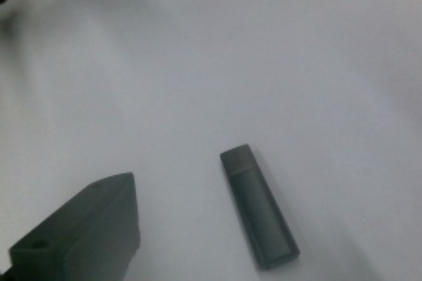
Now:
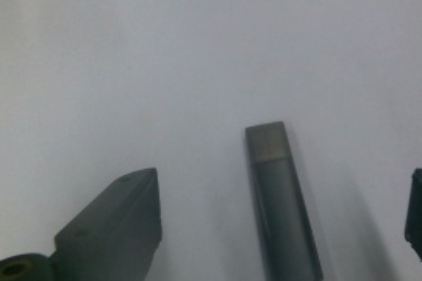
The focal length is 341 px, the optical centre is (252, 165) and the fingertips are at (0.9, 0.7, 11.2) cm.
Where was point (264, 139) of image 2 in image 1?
[235, 158]
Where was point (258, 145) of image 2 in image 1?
[231, 164]
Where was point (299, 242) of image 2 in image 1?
[273, 226]
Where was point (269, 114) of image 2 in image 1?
[238, 142]
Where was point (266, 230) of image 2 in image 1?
[246, 224]
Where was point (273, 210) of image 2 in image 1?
[249, 206]
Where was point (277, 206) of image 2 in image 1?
[252, 204]
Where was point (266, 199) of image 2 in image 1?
[242, 200]
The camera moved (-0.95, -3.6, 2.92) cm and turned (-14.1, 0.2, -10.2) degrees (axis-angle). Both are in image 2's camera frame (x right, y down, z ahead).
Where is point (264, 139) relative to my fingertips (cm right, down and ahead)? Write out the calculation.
Same point in image 1: (235, 158)
Lens distortion: small
With the camera's turn undone = (235, 158) rotated by (14.1, -0.2, 10.2) degrees = (242, 69)
Shift in y = 69 - 139 = -70 px
Pixels from centre = 69 - 165 = -96 px
Depth = (focal length · move down - pixels from centre · move ahead) / shift = (341 · (-3.6) - (-96) · 2.92) / (-70) = (-1227.6 - (-280.32)) / (-70) = -947.28 / (-70) = 13.5 cm
Right of the camera = (x - centre x) · depth / focal length = (264 - 252) · 13.5 / 341 = 0.5 cm
Down from the camera = (y - centre y) · depth / focal length = (139 - 165) · 13.5 / 341 = -1.0 cm
From the fingertips = (right, down, depth) - fingertips = (0.5, -1.0, 13.5) - (0.9, 0.7, 11.2) = (-0.4, -1.7, 2.3) cm
Is that point where the fingertips would close? no
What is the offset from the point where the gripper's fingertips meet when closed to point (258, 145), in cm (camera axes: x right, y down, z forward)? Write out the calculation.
Same point in image 1: (231, 164)
Lens distortion: small
With the camera's turn undone = (231, 164) rotated by (14.1, -0.2, 10.2) degrees = (237, 75)
Shift in y = 75 - 145 = -70 px
Pixels from centre = 75 - 165 = -90 px
Depth = (focal length · move down - pixels from centre · move ahead) / shift = (341 · (-3.6) - (-90) · 2.92) / (-70) = (-1227.6 - (-262.8)) / (-70) = -964.8 / (-70) = 13.8 cm
Right of the camera = (x - centre x) · depth / focal length = (258 - 252) · 13.8 / 341 = 0.2 cm
Down from the camera = (y - centre y) · depth / focal length = (145 - 165) · 13.8 / 341 = -0.8 cm
From the fingertips = (right, down, depth) - fingertips = (0.2, -0.8, 13.8) - (0.9, 0.7, 11.2) = (-0.7, -1.5, 2.6) cm
Is that point where the fingertips would close? no
